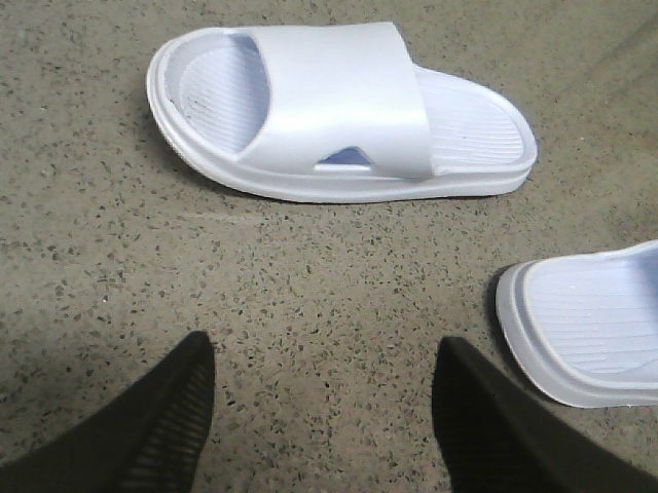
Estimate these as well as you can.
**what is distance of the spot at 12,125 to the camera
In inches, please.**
About 8.4 in.

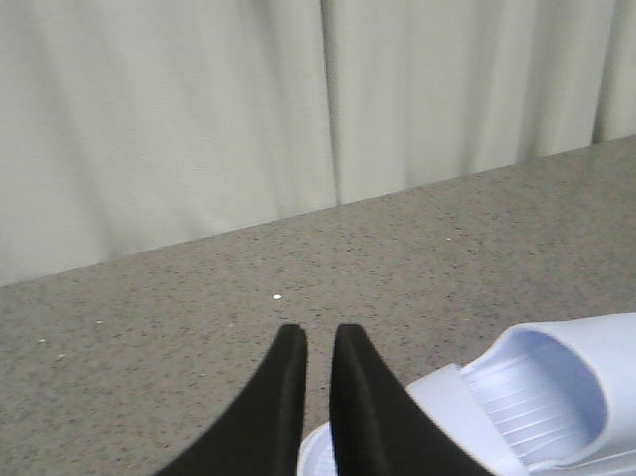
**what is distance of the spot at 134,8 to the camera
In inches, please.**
About 17.1 in.

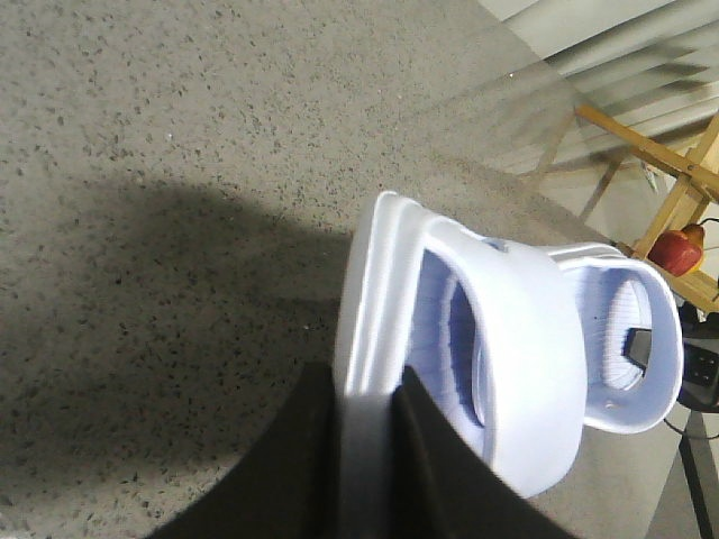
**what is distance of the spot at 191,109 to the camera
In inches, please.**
About 9.4 in.

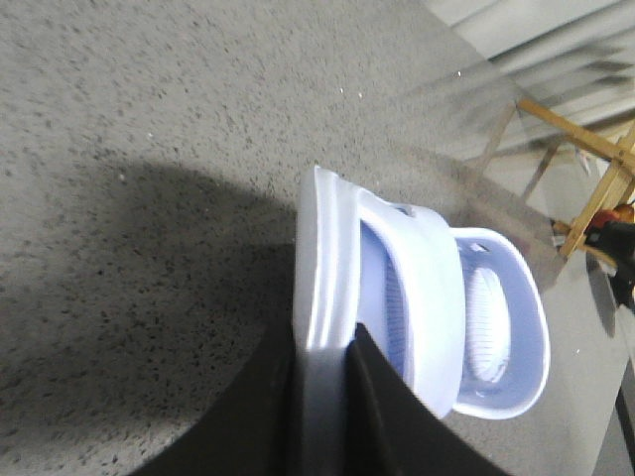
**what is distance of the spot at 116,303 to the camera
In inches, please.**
About 7.3 in.

